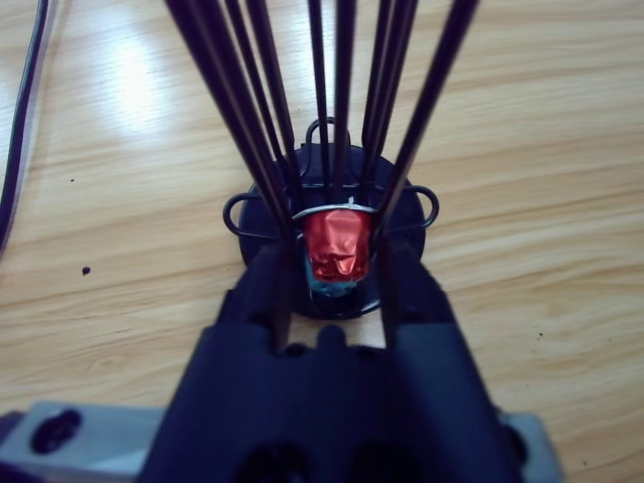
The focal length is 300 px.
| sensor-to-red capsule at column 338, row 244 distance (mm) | 91 |
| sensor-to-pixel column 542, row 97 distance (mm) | 208 |
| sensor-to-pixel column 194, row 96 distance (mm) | 206 |
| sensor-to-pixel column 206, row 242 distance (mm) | 179 |
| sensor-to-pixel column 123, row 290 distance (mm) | 171 |
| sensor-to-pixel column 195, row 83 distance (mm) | 209 |
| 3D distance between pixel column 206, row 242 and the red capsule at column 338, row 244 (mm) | 116 |
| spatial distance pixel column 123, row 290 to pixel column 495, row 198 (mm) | 230 |
